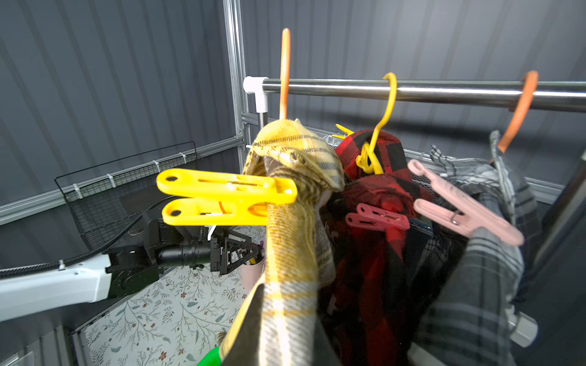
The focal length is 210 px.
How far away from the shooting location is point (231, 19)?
2.386ft

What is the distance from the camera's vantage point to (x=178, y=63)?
66.6 centimetres

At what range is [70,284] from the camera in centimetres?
31.6

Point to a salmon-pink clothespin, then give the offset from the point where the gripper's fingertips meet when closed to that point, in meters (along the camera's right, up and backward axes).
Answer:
[460, 203], offset (0.128, 0.034, -0.054)

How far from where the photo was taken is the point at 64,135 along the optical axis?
1.689ft

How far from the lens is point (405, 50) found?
446 mm

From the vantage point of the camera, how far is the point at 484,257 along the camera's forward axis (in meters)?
0.132

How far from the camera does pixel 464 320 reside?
116mm

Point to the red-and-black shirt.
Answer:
(374, 253)

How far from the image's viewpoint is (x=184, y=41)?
0.664 m

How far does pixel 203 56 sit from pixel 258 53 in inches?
7.66

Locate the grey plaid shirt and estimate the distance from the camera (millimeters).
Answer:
[476,285], 124 millimeters

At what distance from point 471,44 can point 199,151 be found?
78.9 centimetres

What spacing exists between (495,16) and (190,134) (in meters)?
0.818

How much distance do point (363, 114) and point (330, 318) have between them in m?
0.561

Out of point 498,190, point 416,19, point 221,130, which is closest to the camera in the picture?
point 498,190

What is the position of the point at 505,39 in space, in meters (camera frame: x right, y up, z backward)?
(0.379, 0.223, -0.350)

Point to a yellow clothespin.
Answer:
(222, 196)

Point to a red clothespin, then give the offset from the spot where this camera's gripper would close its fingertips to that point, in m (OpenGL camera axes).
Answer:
[378, 219], offset (0.088, 0.016, -0.097)

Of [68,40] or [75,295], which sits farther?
[68,40]

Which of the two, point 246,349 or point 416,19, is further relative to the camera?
point 416,19

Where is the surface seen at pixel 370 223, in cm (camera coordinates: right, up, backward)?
(8.3, -3.9, -19.7)
